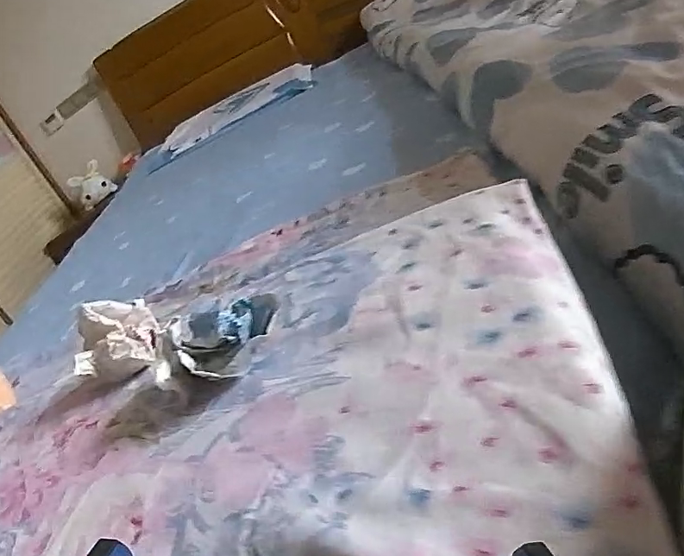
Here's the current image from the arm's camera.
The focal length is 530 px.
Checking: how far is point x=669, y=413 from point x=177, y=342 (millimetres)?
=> 264mm.
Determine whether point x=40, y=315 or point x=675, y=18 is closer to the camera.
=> Point x=675, y=18.
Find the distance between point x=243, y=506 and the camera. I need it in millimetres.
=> 218mm.
